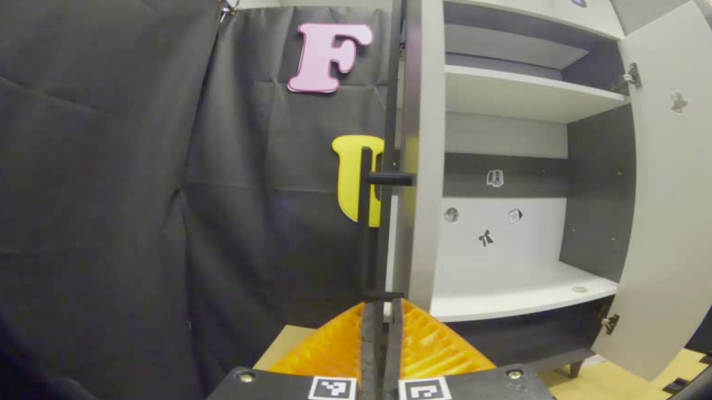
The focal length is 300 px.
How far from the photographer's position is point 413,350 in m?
0.092

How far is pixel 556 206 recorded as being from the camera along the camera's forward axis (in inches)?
26.84

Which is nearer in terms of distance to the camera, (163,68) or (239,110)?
(163,68)

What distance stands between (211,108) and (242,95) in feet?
0.400

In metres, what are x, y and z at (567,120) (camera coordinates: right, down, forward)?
(0.572, -0.223, 0.617)

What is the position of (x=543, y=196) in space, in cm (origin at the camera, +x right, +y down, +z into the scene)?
(50.5, 0.8, 68.2)

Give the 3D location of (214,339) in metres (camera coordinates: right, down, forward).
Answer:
(-0.580, 0.669, 0.977)

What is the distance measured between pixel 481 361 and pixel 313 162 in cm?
90.2

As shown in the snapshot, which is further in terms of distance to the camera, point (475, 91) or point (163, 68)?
point (163, 68)

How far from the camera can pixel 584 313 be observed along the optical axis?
0.533 metres

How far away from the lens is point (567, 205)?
674 millimetres

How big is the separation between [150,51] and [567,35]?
1.103 m

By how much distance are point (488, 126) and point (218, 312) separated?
1155mm

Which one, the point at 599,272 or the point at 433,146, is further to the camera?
the point at 599,272

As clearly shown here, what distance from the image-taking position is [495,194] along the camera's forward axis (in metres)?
0.691

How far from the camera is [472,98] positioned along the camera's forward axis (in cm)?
53.9

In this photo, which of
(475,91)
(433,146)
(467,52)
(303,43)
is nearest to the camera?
(433,146)

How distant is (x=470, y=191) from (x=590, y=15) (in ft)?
1.882

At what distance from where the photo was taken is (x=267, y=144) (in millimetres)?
922

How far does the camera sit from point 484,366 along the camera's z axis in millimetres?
75

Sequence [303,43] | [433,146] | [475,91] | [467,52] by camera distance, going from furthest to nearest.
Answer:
1. [303,43]
2. [467,52]
3. [475,91]
4. [433,146]

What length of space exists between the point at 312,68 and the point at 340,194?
50.1 centimetres

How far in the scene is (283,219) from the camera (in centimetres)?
95.7
